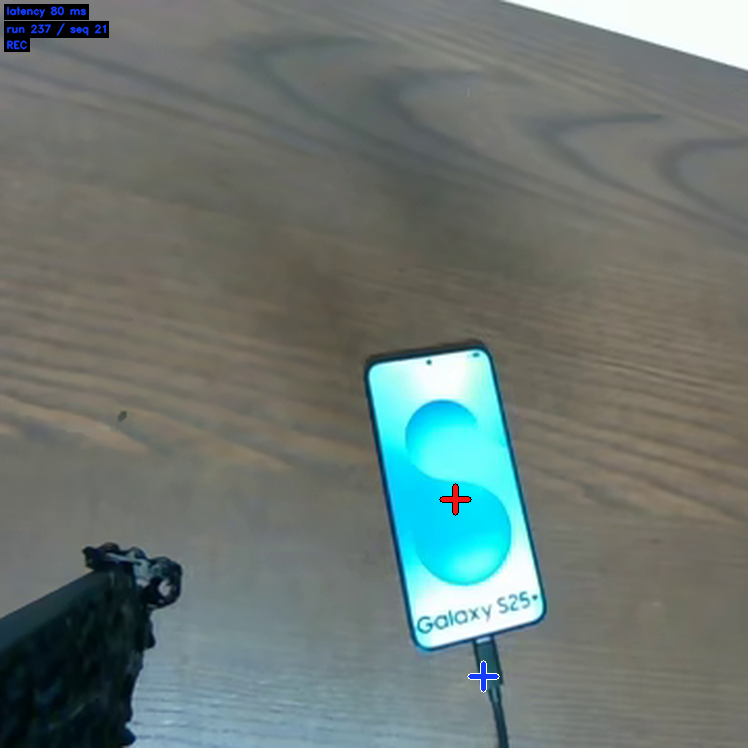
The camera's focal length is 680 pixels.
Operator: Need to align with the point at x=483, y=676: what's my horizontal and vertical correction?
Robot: right: 0.7cm; down: 23.0cm
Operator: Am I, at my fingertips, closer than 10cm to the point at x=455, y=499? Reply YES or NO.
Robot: NO
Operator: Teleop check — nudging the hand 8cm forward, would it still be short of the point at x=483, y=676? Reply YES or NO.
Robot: YES
